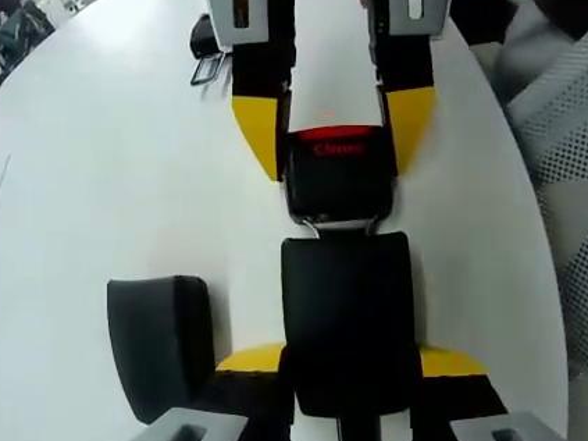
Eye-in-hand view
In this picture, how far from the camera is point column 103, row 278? It's about 16.2 centimetres away.
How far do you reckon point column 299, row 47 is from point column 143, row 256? I get 17.7 centimetres.
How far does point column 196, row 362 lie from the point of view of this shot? 11.6 centimetres or so.
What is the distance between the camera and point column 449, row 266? Around 12.6 centimetres.
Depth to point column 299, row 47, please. That's 19.2 centimetres.
